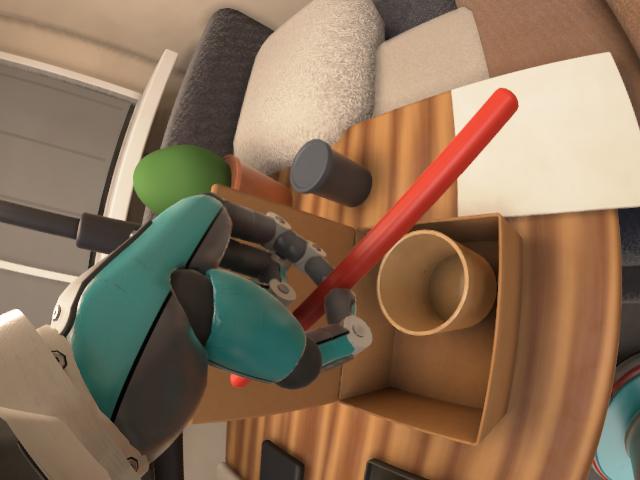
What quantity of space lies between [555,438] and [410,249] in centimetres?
24.1

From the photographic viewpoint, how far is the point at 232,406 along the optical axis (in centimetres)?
20.8

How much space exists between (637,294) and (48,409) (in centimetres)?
78.0

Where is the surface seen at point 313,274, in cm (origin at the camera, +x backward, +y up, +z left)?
(-10.8, -1.2, 0.2)

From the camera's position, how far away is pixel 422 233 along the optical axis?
0.247 meters

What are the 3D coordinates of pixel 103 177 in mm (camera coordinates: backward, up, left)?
(-836, 205, 709)

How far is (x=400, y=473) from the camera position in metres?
0.286

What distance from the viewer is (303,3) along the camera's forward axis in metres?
0.757

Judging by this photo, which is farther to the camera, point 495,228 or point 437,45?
point 437,45

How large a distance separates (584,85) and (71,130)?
123.5 centimetres

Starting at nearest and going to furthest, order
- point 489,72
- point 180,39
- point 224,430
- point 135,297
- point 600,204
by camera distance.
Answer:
point 135,297 → point 600,204 → point 489,72 → point 180,39 → point 224,430

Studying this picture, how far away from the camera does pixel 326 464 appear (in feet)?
1.251

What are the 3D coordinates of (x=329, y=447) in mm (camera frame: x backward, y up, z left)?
(-386, -303, -14)

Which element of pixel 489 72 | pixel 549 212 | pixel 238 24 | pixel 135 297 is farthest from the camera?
pixel 238 24

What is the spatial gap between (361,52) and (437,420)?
583 millimetres

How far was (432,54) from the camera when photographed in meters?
0.421

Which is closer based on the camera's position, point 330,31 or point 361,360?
point 361,360

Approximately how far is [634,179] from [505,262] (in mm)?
167

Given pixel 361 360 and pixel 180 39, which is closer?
pixel 361 360

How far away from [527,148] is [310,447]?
1.645 feet

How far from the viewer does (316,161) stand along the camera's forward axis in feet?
1.254

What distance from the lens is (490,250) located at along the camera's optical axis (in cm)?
28.7

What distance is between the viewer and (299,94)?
0.503 metres
